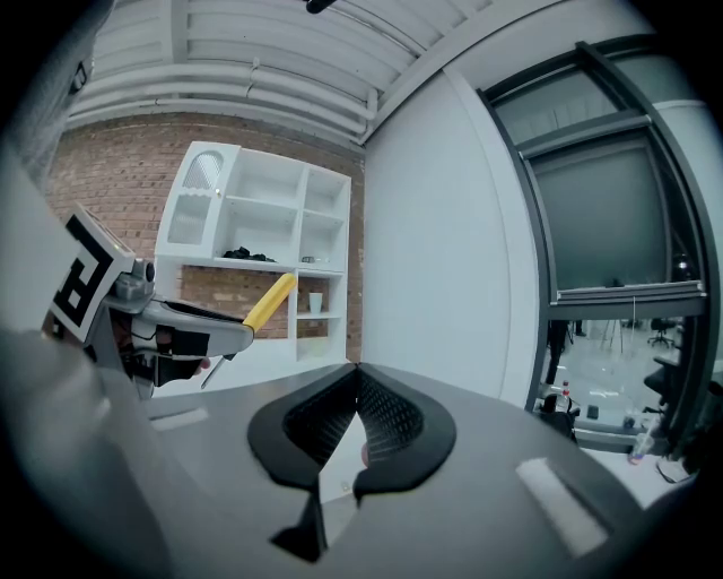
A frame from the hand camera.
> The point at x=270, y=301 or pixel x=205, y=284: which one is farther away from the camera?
Pixel x=205, y=284
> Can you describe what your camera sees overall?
I see a room with a brick wall, a plain white wall and exposed white pipes under the ceiling. A white shelving unit stands against the bricks, and a dark-framed window on the right looks into another area. My own gripper fills the foreground, and another gripper-like device with a black-and-white marker is on the left, next to a long yellow object.
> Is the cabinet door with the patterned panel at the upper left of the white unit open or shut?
It looks shut.
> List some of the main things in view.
Gripper, white shelving unit, yellow object, black-and-white marker, brick wall, window, ceiling pipes
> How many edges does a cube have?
Twelve edges
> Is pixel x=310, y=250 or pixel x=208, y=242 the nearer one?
Pixel x=208, y=242
